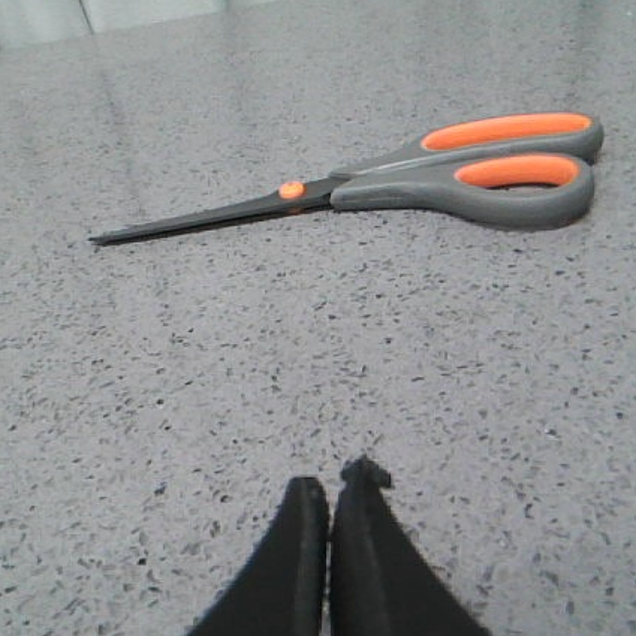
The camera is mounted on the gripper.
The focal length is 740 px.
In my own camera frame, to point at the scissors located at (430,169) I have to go up.
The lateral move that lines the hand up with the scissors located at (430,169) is 4.0 centimetres right.
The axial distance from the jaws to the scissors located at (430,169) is 18.5 centimetres.
